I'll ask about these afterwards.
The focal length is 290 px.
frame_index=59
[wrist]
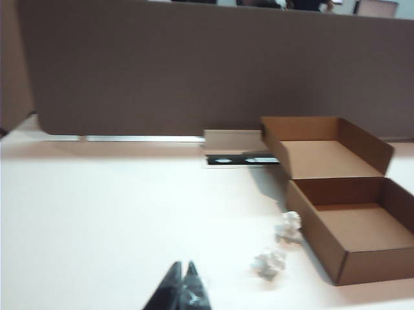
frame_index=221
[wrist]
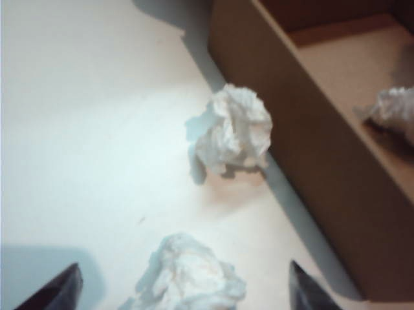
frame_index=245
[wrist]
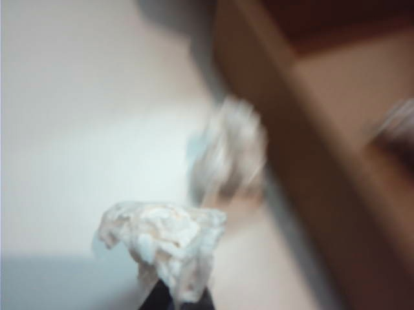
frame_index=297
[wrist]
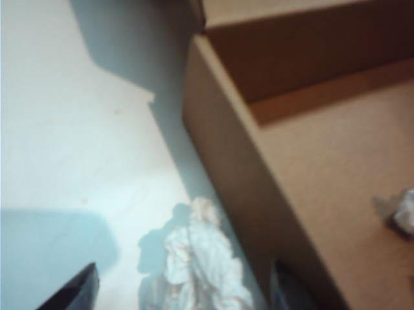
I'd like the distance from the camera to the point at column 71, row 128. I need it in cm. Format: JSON {"result_cm": 14.5}
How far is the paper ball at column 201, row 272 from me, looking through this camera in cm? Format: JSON {"result_cm": 9.1}
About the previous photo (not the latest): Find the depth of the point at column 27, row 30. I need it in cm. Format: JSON {"result_cm": 20.4}
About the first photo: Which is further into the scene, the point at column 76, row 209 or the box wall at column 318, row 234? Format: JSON {"result": "point at column 76, row 209"}
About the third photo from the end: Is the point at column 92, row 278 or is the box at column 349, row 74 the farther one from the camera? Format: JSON {"result": "box at column 349, row 74"}
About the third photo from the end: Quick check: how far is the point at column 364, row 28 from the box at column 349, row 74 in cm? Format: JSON {"result_cm": 6.5}
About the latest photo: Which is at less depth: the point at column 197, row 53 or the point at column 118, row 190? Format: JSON {"result": "point at column 197, row 53"}
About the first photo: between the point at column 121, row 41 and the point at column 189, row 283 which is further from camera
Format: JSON {"result": "point at column 121, row 41"}
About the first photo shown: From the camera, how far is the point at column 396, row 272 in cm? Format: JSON {"result_cm": 41.2}
